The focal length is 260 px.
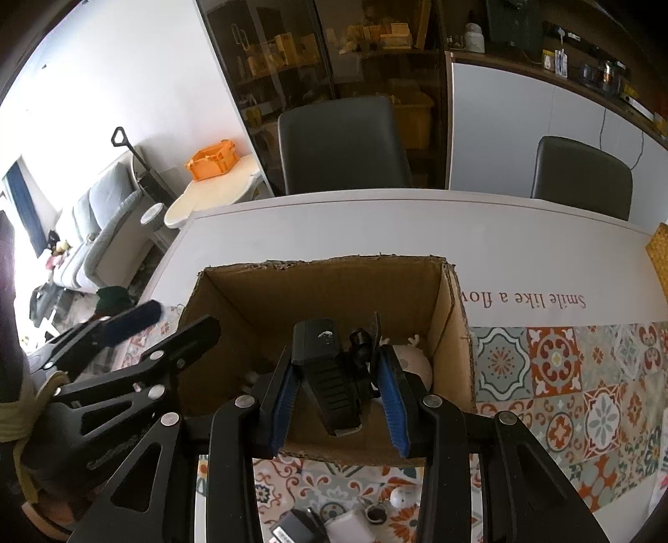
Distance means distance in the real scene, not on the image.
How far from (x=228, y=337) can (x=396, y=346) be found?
0.616 ft

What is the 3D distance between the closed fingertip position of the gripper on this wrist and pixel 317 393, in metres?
0.03

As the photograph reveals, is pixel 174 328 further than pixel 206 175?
No

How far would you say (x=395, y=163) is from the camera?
70.5 centimetres

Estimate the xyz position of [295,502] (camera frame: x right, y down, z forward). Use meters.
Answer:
(-0.048, 0.248, 0.217)

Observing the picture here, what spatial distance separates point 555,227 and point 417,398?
51.2cm

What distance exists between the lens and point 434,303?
0.757 feet

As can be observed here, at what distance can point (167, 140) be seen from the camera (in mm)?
1292

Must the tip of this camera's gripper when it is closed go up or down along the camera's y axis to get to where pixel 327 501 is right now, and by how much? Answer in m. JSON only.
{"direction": "down", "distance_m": 0.203}

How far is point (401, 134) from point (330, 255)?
2.698ft

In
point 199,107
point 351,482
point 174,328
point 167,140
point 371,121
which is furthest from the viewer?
point 167,140

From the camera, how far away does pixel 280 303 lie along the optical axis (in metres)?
0.26

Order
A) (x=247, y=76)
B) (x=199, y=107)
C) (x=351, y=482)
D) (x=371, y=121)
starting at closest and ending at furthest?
(x=351, y=482)
(x=371, y=121)
(x=247, y=76)
(x=199, y=107)

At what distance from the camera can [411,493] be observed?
19.0 cm

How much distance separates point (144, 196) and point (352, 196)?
6.138 feet

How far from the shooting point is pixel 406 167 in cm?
71.9

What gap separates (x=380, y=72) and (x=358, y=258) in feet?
3.06

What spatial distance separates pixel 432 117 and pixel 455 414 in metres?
1.11

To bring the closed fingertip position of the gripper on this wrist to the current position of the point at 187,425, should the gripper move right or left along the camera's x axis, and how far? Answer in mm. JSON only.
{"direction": "left", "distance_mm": 49}

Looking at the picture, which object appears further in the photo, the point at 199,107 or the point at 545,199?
the point at 199,107

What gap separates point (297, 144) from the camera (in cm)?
71.4

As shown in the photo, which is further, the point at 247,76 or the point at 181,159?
the point at 181,159

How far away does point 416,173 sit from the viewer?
3.496ft

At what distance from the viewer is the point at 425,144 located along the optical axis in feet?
3.07

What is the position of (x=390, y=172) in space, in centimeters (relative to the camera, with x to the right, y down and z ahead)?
(16.2, -35.5, 72.5)

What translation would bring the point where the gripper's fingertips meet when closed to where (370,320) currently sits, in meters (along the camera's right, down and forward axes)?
(0.033, -0.003, 0.137)

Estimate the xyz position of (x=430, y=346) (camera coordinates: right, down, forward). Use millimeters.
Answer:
(102, 65, 267)
